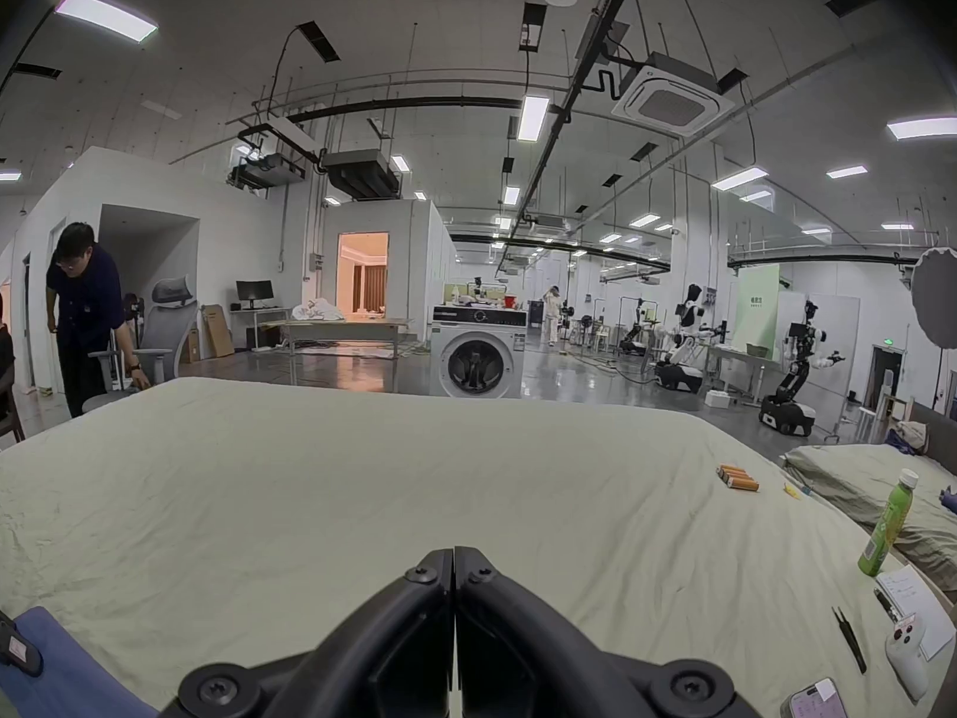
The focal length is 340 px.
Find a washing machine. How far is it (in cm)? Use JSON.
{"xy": [474, 343], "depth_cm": 209.5}
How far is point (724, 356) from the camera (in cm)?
388.0
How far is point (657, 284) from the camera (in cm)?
690.7
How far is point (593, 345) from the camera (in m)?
7.30
